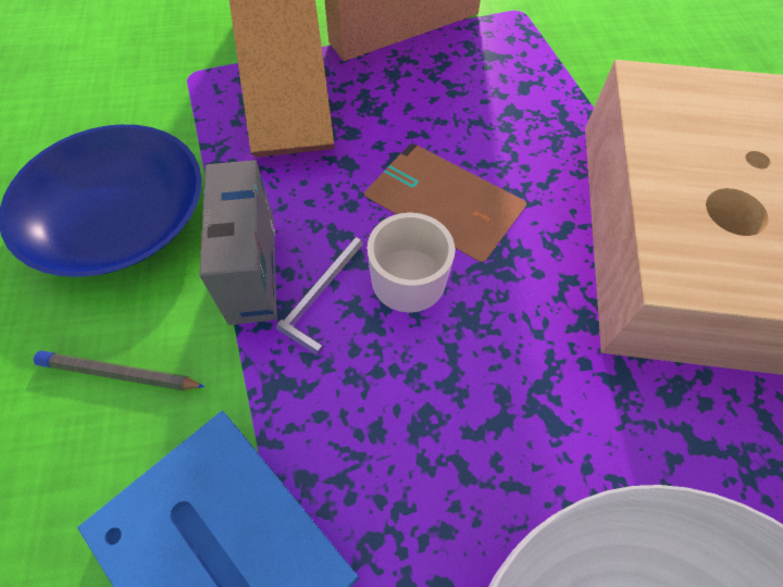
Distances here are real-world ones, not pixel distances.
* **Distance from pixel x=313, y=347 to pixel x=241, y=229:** 68 millimeters
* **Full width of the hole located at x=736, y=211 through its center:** 29 millimeters
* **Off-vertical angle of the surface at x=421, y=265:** 90 degrees
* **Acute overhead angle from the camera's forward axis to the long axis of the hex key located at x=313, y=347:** 33 degrees
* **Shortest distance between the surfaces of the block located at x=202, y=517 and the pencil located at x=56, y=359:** 23 millimeters
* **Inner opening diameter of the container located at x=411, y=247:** 38 millimeters
